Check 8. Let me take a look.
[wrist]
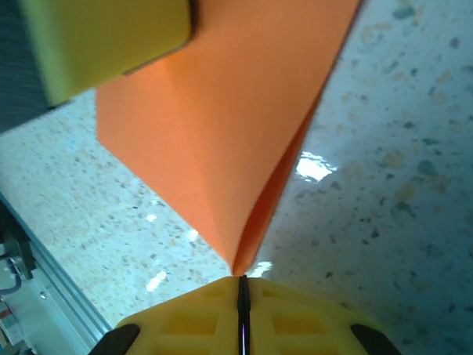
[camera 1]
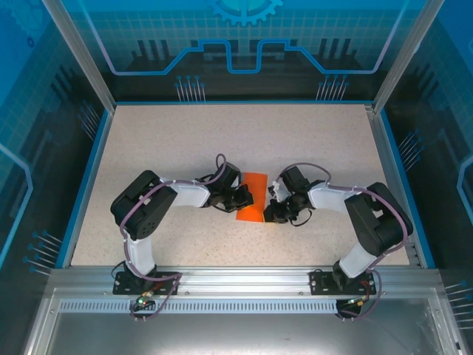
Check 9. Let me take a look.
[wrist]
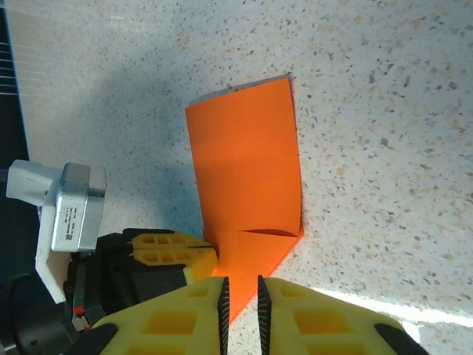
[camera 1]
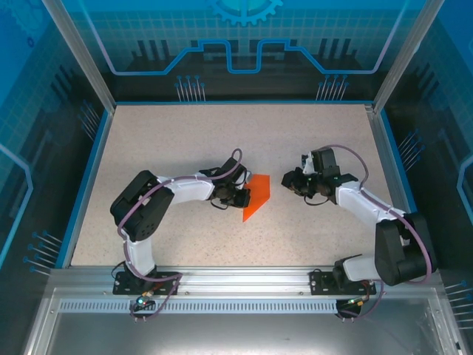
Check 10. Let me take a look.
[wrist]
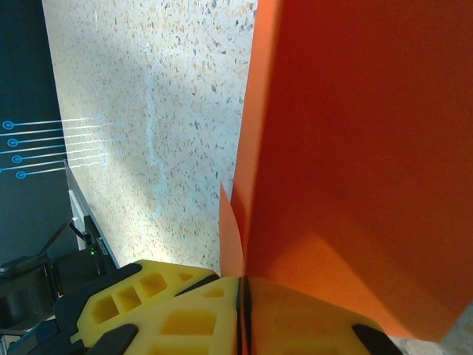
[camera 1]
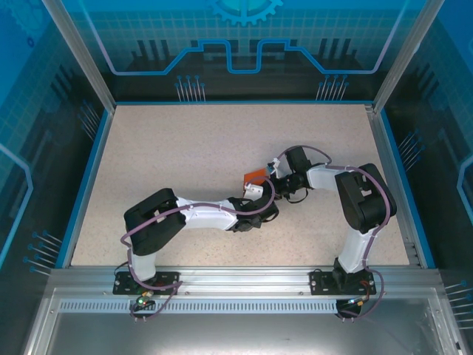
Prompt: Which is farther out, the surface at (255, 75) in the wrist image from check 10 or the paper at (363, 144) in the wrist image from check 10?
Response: Ranking the surface at (255, 75) in the wrist image from check 10 and the paper at (363, 144) in the wrist image from check 10 by depth, the farther comes out as the surface at (255, 75) in the wrist image from check 10.

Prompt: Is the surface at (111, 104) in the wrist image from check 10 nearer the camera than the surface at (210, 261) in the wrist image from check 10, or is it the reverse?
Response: Between the surface at (111, 104) in the wrist image from check 10 and the surface at (210, 261) in the wrist image from check 10, the one more in the foreground is the surface at (210, 261) in the wrist image from check 10.

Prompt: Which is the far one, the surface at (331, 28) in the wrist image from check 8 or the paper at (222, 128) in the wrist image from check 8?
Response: For the surface at (331, 28) in the wrist image from check 8 versus the paper at (222, 128) in the wrist image from check 8, the deeper object is the paper at (222, 128) in the wrist image from check 8.

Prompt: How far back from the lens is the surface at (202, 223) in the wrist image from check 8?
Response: Relative to the camera, the surface at (202, 223) in the wrist image from check 8 sits at a depth of 0.109 metres.

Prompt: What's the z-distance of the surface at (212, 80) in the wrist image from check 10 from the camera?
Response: Measured from the camera, the surface at (212, 80) in the wrist image from check 10 is 0.144 metres away.

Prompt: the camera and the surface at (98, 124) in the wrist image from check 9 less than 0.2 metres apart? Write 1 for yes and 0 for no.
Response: 0

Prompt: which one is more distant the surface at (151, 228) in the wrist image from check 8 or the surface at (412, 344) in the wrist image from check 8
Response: Checking the surface at (151, 228) in the wrist image from check 8 against the surface at (412, 344) in the wrist image from check 8, the farther from the camera turns out to be the surface at (151, 228) in the wrist image from check 8.

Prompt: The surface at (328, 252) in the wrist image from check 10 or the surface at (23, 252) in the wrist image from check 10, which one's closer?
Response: The nearer to the camera, of the surface at (23, 252) in the wrist image from check 10 and the surface at (328, 252) in the wrist image from check 10, is the surface at (328, 252) in the wrist image from check 10.

